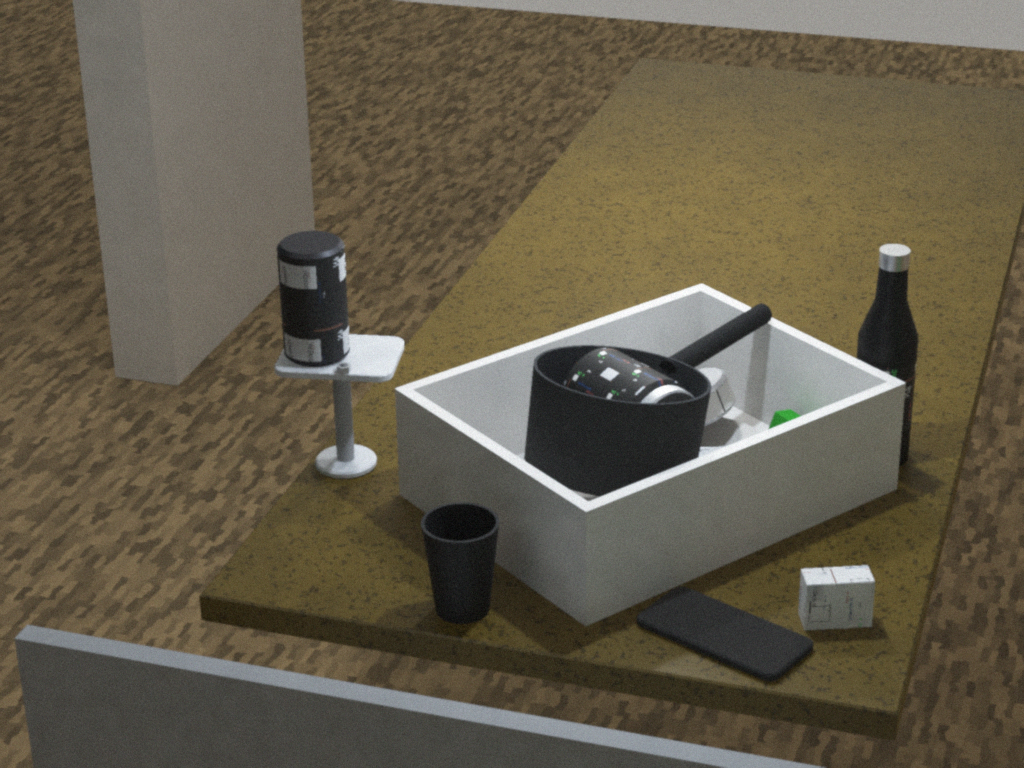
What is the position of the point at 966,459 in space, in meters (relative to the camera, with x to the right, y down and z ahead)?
(0.883, 0.147, 3.980)

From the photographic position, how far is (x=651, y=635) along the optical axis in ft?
6.014

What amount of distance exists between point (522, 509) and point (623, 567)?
0.108 metres

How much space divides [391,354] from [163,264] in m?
2.208

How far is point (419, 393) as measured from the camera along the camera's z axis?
2.013 m

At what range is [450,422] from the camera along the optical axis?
6.375 feet

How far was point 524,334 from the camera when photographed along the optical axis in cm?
238.8

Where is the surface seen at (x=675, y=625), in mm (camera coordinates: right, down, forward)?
(146, 216, 1832)

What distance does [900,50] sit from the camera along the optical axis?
20.477 feet

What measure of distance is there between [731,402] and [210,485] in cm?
199.4

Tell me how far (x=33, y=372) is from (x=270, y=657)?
4.052ft

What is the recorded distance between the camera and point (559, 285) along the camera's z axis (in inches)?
98.81

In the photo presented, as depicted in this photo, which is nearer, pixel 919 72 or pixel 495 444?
pixel 495 444

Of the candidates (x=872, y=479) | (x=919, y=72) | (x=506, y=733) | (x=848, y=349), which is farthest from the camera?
(x=919, y=72)

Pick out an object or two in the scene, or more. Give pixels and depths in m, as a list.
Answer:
- pot (622,430): 1.868 m
- can (313,298): 1.994 m

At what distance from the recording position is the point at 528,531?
74.04 inches

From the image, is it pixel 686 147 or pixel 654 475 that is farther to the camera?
pixel 686 147

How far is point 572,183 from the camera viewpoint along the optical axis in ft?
9.221
